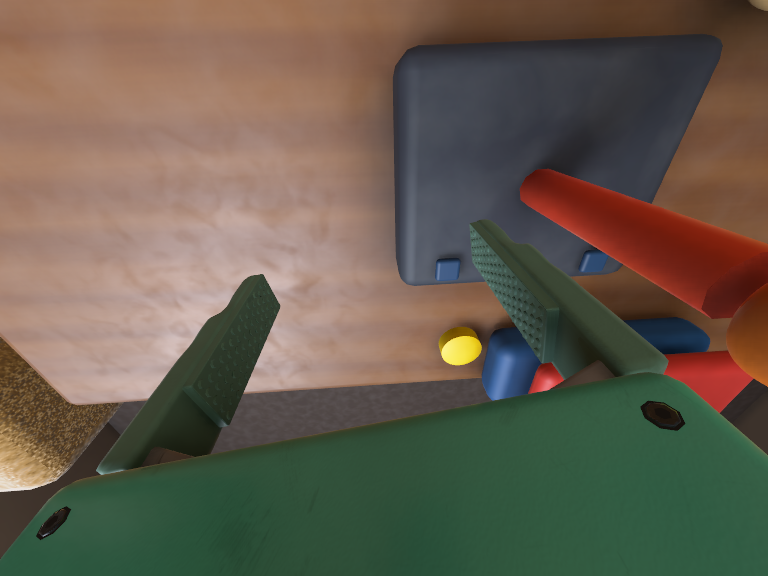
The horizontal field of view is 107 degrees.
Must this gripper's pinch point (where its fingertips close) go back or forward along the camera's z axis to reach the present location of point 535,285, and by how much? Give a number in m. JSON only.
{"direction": "back", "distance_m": 0.059}

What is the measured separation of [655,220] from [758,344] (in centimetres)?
5.2

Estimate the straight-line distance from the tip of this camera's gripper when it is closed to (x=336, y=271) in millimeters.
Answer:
126

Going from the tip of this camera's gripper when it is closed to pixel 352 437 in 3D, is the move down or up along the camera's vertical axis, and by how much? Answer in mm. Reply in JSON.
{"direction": "down", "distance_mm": 35}

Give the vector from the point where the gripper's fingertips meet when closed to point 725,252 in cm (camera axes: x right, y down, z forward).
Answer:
(10.6, 0.0, -6.4)

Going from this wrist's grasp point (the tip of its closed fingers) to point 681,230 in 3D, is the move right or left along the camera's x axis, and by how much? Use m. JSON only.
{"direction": "right", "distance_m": 0.107}

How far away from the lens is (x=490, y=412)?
0.044 meters

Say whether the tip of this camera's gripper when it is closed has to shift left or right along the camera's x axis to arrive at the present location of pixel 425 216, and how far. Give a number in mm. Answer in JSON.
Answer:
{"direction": "right", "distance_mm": 36}

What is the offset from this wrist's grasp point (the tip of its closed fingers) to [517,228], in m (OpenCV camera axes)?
(0.101, -0.031, 0.052)

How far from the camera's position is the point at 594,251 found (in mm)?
206

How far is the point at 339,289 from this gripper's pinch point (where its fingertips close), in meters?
0.136

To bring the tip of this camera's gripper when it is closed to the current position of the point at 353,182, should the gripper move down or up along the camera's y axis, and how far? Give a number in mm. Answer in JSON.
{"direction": "up", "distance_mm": 73}

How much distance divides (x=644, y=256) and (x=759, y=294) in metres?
0.033

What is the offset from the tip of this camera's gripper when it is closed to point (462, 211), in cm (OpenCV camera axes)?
(6.0, -4.1, 4.4)

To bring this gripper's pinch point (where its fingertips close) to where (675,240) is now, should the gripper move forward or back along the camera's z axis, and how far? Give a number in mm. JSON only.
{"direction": "back", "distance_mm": 52}

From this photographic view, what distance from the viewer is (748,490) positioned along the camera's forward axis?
0.031m

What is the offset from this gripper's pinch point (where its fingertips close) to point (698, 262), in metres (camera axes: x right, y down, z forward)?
(0.103, 0.003, -0.060)

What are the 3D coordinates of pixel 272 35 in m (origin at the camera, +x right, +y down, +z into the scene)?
(-0.069, -0.155, 0.175)

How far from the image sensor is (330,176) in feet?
0.723

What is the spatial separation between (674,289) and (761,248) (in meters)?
0.021
